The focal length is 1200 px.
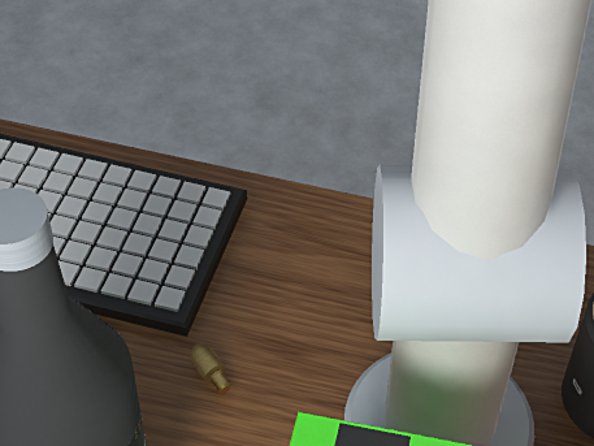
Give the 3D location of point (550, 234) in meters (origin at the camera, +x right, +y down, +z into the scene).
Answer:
(0.122, 0.006, 0.570)

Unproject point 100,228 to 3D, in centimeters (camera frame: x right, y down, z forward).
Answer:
(-13.8, 0.4, 85.9)

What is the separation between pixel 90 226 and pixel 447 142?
1.280ft

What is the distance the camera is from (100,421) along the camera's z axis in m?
0.558

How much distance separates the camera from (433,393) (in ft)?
2.146

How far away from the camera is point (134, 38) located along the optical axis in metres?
2.087

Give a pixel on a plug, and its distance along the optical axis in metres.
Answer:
(209, 367), 0.783 metres

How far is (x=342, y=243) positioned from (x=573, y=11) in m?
0.408

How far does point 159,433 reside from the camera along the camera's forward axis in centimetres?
76.9

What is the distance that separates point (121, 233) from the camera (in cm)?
85.4

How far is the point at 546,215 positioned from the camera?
22.52 inches

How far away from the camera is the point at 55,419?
546 mm

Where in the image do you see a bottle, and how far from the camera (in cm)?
(55, 393), 54.1 cm

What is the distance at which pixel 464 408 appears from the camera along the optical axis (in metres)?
0.662

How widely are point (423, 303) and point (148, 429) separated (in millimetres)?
266
